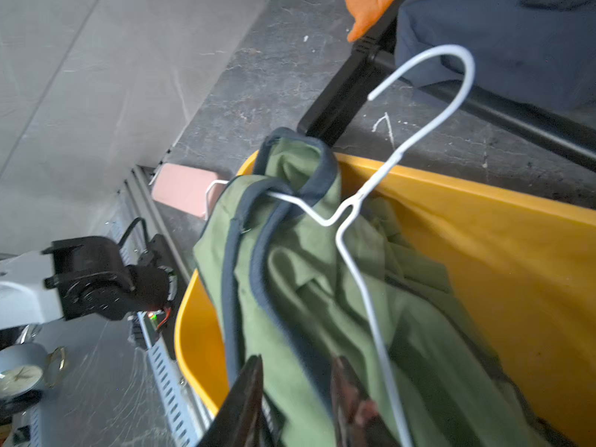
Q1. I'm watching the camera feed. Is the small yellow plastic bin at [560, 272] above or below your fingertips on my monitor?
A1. In the image, the small yellow plastic bin at [560, 272] is above the fingertips.

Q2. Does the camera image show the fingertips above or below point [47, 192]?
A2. In the camera image, the fingertips are below point [47, 192].

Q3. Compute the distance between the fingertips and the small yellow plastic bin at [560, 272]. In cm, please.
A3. Around 20.3 centimetres, I'd say.

